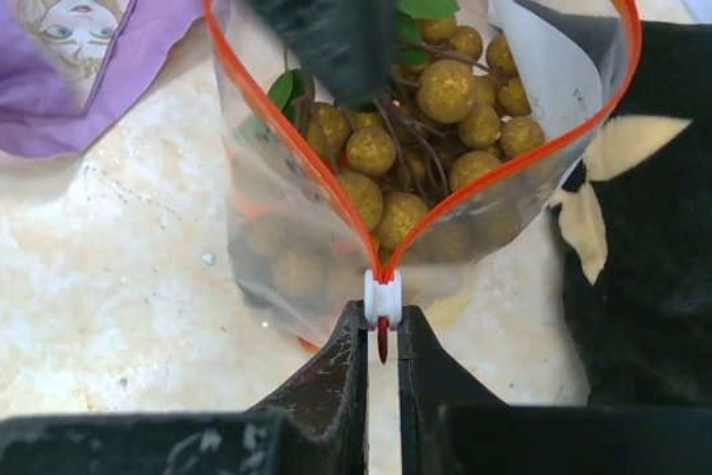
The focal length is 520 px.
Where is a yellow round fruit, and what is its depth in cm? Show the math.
Position in the image: (522, 133)
Opposite edges: (500, 144), (538, 126)
Span in the image = sqrt((538 - 500)**2 + (144 - 126)**2) = 42 px
Physical span ~ 2.0 cm
Distance = focal length * physical span / span in the image = 520 * 2.0 / 42 = 24.8 cm
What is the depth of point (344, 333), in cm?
11.2
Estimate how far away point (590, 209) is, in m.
0.37
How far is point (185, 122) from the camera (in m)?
0.36
